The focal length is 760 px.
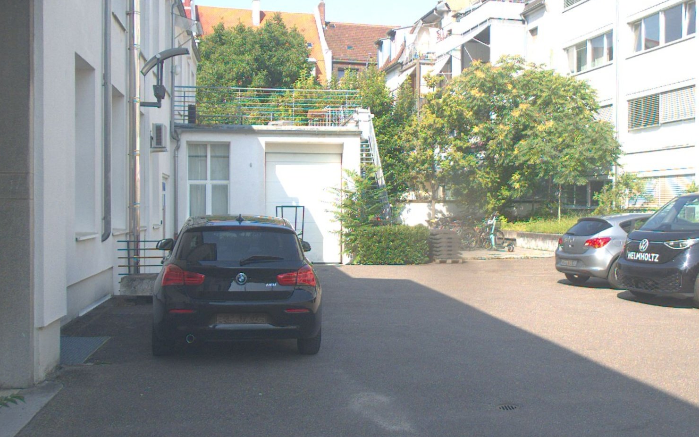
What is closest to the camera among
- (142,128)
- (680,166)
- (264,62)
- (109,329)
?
(109,329)

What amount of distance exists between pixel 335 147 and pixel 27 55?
59.7 feet

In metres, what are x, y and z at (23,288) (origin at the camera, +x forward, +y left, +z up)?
(6.38, 2.69, -0.55)

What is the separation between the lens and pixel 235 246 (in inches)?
318

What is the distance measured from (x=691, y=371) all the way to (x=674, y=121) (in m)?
23.5

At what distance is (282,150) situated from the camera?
2415cm

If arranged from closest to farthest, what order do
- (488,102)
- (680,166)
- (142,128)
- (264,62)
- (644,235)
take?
1. (644,235)
2. (142,128)
3. (680,166)
4. (488,102)
5. (264,62)

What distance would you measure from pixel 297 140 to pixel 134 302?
40.2 ft

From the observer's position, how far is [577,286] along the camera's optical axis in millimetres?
15617

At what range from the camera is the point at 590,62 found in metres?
34.3

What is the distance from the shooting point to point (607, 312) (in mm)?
11778

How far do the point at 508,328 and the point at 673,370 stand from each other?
2.82 m

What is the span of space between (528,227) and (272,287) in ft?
75.5

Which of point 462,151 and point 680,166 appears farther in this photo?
point 462,151

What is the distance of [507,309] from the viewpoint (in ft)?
39.2

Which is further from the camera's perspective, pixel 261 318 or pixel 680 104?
pixel 680 104

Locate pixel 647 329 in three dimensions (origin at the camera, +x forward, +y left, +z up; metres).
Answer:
(10.08, -3.98, -1.41)

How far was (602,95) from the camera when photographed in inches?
1301

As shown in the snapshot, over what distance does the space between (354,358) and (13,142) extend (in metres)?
3.89

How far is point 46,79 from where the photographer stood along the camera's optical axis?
6.56m

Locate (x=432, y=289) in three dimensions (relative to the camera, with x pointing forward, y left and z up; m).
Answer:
(14.87, -1.62, -1.32)

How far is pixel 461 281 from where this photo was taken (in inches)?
651

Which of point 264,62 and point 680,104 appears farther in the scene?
point 264,62
